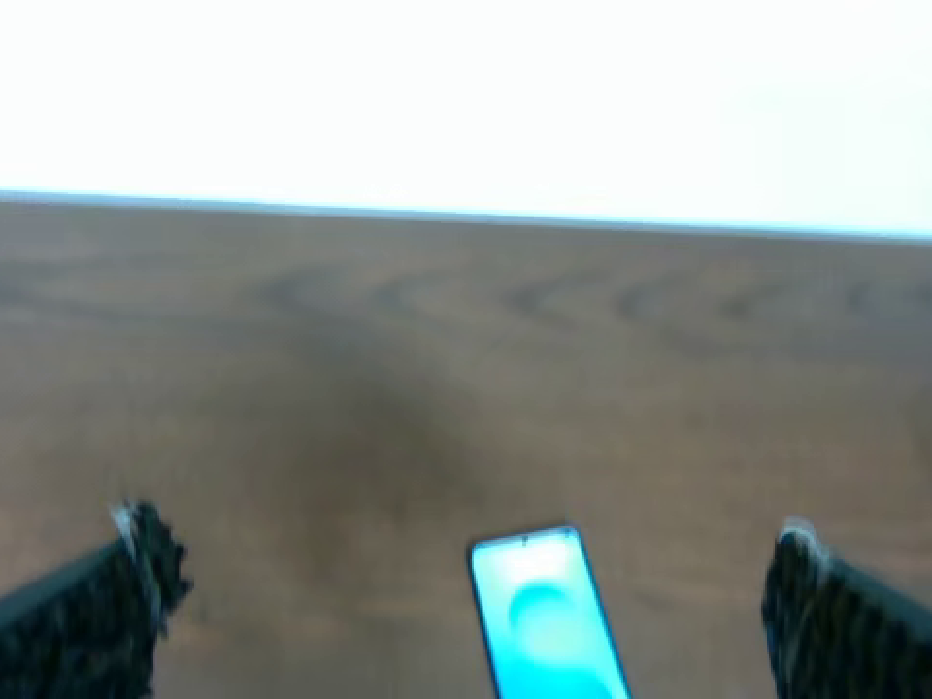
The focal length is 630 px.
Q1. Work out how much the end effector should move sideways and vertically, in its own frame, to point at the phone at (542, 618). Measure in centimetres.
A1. The gripper should go 4 centimetres right and 23 centimetres down.

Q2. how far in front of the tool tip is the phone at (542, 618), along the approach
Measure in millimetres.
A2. Around 192 millimetres forward.

